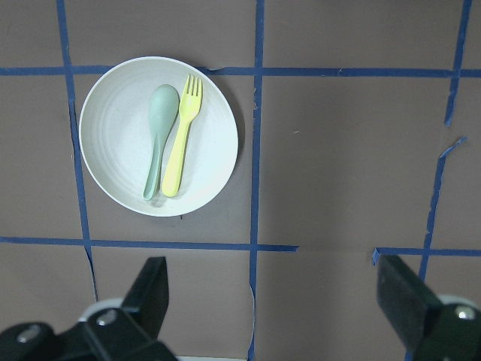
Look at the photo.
Q: I'm about to grab the plate. How wide is it? Roughly is fine. Use a full sentence.
A: The plate is roughly 20 cm across.
Q: In this picture, how far from the camera is the plate? Roughly is fine. Use a full sentence.
A: The distance from the camera to the plate is 46 cm.
Q: camera to the fork distance pls
Roughly is fine. Use a full sentence.
A: In camera coordinates, the fork has a depth of 45 cm.
Q: From the fork at (x=180, y=139), how far is the plate at (x=113, y=142)? Roughly is fine. Use a full sentence.
A: The estimated distance from the plate to the fork is 9 cm.
